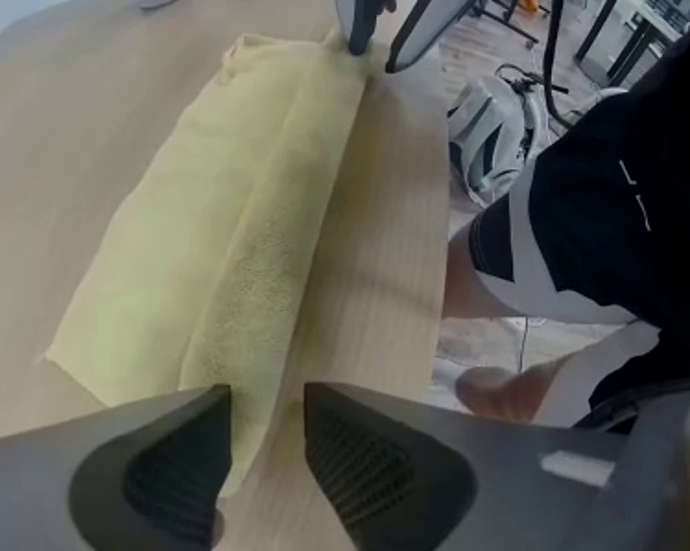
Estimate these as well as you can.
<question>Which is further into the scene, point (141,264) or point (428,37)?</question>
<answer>Depth comparison of point (141,264) and point (428,37): the farther is point (428,37).</answer>
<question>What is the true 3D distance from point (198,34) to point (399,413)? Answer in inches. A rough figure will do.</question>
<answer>Taking depth into account, point (198,34) and point (399,413) are 13 inches apart.</answer>
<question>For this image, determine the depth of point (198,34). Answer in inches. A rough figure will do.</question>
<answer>Along the camera's viewing axis, point (198,34) is 7 inches out.</answer>
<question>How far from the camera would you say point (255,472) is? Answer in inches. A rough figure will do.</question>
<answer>Point (255,472) appears at a camera distance of 4 inches.</answer>
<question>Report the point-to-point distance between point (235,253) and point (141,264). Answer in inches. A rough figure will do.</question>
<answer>The segment joining point (235,253) and point (141,264) has a length of 2 inches.</answer>
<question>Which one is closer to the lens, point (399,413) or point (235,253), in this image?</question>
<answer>Of point (399,413) and point (235,253), the camera is closer to point (399,413).</answer>
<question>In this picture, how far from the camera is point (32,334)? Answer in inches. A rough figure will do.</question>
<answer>The depth of point (32,334) is 4 inches.</answer>
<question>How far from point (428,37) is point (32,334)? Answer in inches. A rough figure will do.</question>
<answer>The estimated distance from point (428,37) to point (32,334) is 12 inches.</answer>
